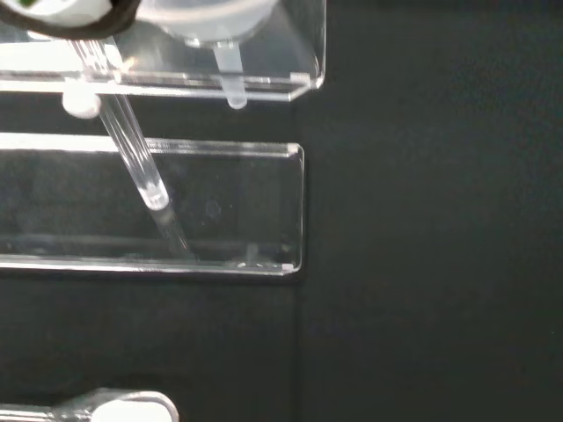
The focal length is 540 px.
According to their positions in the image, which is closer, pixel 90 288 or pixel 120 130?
pixel 120 130

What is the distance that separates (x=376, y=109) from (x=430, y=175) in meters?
0.066

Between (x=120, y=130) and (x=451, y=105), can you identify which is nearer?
(x=120, y=130)

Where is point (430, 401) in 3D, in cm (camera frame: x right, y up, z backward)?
(8.6, -11.2, -31.9)

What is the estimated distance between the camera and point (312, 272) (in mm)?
349

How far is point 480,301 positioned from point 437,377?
0.189 feet

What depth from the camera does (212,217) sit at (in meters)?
0.361

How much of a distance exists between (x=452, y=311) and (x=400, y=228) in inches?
2.48

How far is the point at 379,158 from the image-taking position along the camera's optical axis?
0.386m

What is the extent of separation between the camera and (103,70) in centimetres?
18.8

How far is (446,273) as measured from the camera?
13.82 inches

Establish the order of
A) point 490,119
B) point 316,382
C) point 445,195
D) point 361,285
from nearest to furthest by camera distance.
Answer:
point 316,382, point 361,285, point 445,195, point 490,119

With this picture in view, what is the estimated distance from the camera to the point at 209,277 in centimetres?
34.5

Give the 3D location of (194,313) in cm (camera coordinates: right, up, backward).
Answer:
(-5.6, -6.3, -33.6)

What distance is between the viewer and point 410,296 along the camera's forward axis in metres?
0.344

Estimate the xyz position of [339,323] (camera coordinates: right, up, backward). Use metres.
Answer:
(0.034, -0.070, -0.336)

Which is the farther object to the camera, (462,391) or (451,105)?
(451,105)

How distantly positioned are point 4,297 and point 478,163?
0.328m

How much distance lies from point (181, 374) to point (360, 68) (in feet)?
0.853

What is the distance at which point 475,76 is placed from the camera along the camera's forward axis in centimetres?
41.9

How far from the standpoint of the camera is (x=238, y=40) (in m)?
0.190

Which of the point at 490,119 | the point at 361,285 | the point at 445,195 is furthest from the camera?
the point at 490,119

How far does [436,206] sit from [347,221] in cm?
6.4
